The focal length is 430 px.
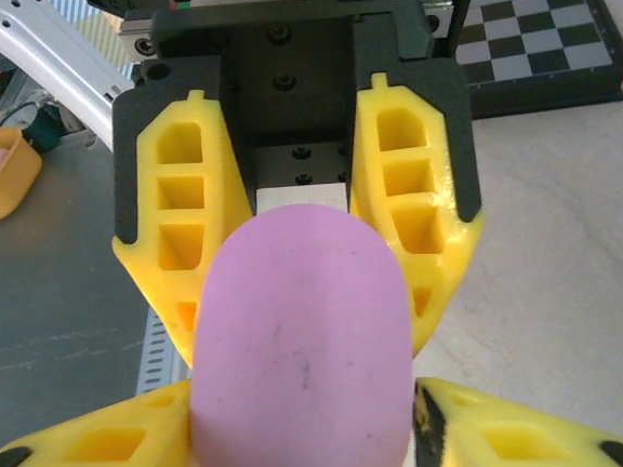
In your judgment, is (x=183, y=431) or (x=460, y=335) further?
(x=460, y=335)

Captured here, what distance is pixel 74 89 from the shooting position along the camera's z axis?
0.358 m

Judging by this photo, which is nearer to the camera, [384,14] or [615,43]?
[384,14]

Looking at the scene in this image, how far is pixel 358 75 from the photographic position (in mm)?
100

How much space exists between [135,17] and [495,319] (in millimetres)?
381

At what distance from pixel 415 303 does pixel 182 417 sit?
0.169 feet

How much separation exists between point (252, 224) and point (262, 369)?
1.07 inches

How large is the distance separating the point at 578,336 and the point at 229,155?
0.380 metres

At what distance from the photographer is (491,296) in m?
0.407

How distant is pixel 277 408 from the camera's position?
0.071m

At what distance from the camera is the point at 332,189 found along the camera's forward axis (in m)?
0.532

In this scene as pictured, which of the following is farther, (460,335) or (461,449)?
(460,335)

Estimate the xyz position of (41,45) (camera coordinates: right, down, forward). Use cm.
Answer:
(-21.7, -15.1, 34.0)

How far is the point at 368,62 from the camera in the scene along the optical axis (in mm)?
101

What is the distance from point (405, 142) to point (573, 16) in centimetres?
57.8

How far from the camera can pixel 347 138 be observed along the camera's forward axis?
13.6 centimetres

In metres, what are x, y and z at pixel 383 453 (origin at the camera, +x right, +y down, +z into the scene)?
(0.012, 0.037, 0.070)

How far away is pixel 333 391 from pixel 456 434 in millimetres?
20

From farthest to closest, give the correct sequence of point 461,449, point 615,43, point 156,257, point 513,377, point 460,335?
1. point 615,43
2. point 460,335
3. point 513,377
4. point 156,257
5. point 461,449

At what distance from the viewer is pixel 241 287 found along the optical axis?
0.256 ft

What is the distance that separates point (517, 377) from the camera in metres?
0.362

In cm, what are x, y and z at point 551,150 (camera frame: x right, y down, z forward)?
(27.0, -9.3, 48.0)

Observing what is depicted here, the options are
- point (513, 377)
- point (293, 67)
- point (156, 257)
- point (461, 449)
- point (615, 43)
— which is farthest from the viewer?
point (615, 43)
